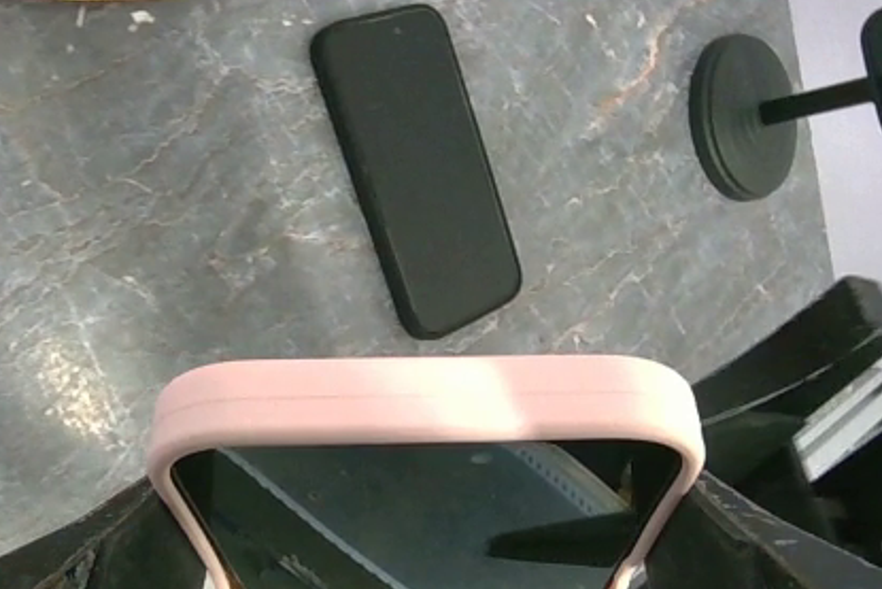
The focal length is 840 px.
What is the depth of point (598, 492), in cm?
12.2
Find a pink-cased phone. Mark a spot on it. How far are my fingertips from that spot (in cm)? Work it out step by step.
Where the fingertips would meet: at (429, 467), depth ≈ 14.9 cm
Pink-cased phone: at (423, 400), depth ≈ 10.8 cm
Forward = object depth - fingertip depth = 10.8 - 14.9 = -4.1 cm
Right of the fingertips ≈ 0.0 cm
Down from the fingertips ≈ -1.4 cm
Distance = √(forward² + right² + down²) = √((-4.1)² + 0.0² + (-1.4)²) = 4.3 cm
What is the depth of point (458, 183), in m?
0.406
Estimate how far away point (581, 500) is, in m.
0.124
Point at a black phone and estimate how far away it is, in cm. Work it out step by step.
Pixel: (387, 66)
Opposite edges: (370, 16), (469, 322)
Apparent size = √((469 - 370)² + (322 - 16)²) = 322 px
Physical size ≈ 14.8 cm
Distance from the camera = focal length · physical size / apparent size = 840 · 14.8 / 322 = 38.6 cm
